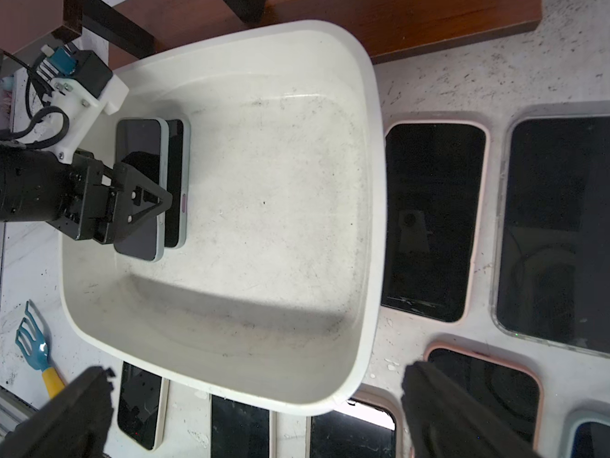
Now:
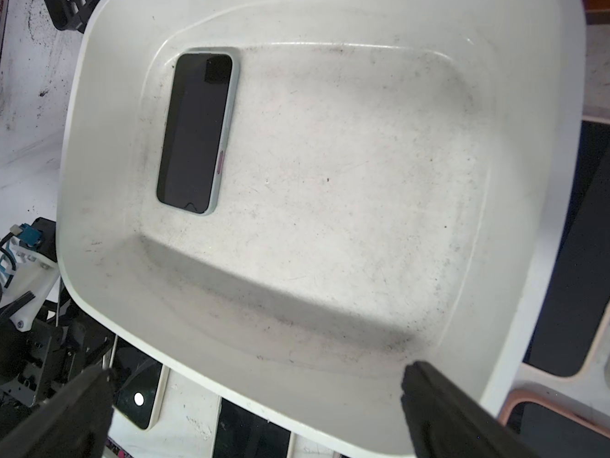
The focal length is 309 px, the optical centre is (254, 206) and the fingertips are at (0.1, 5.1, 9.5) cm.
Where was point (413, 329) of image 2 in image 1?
[343, 311]
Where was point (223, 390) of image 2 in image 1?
[198, 384]
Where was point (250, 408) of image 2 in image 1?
[218, 392]
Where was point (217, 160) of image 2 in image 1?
[180, 201]
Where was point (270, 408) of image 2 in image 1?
[232, 388]
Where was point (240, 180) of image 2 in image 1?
[201, 215]
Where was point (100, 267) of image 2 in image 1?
[97, 305]
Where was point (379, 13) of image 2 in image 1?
[274, 75]
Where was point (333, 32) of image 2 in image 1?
[251, 91]
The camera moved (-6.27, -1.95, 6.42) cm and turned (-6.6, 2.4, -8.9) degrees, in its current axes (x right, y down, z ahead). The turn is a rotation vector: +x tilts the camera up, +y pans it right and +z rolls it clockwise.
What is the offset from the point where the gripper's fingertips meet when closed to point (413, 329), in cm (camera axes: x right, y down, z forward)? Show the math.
Same point in image 1: (343, 311)
Lens distortion: small
Without the rotation = (343, 311) rotated by (6.6, -2.4, 8.9) degrees = (313, 283)
Shift in x = 313 − 413 = -100 px
Pixels from centre = 313 − 254 = 59 px
Depth = (focal length × move right − pixels from centre × move ahead) / shift = (309 × (-6.27) − 59 × 6.42) / (-100) = (-1937.43 − 378.78) / (-100) = -2316.21 / (-100) = 23.2 cm
Right of the camera ≈ 12.0 cm
Down from the camera ≈ 8.6 cm
From the fingertips = (right, down, depth) − fingertips = (12.0, 8.6, 23.2) − (0.1, 5.1, 9.5) = (11.9, 3.5, 13.7) cm
Between the fingers? no
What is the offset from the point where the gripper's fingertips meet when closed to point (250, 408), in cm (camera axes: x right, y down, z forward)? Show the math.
Same point in image 1: (218, 392)
Lens distortion: small
Without the rotation = (218, 392) rotated by (6.6, -2.4, 8.9) degrees = (183, 340)
Shift in y = 340 − 408 = -68 px
Pixels from centre = 340 − 206 = 134 px
Depth = (focal length × move down − pixels from centre × move ahead) / shift = (309 × (-1.95) − 134 × 6.42) / (-68) = (-602.55 − 860.28) / (-68) = -1462.83 / (-68) = 21.5 cm
Right of the camera ≈ -0.3 cm
Down from the camera ≈ 13.1 cm
From the fingertips = (right, down, depth) − fingertips = (-0.3, 13.1, 21.5) − (0.1, 5.1, 9.5) = (-0.4, 8.0, 12.0) cm
Between the fingers? no
